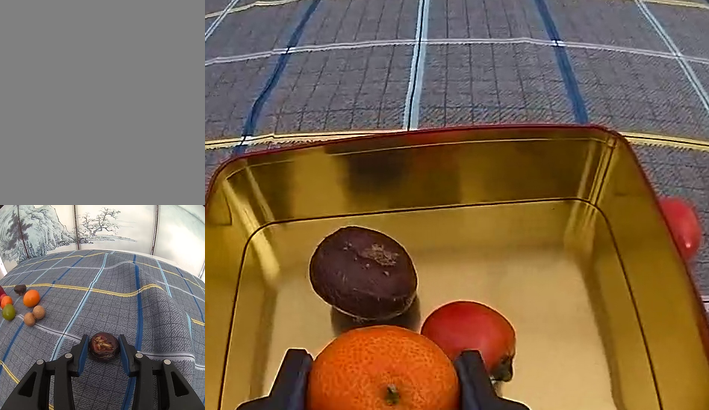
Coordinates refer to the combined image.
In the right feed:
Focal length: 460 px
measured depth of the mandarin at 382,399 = 92mm.
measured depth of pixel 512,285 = 192mm.
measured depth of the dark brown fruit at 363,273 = 162mm.
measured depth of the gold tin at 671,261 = 150mm.
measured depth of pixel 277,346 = 172mm.
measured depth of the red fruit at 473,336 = 148mm.
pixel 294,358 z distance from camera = 102mm.
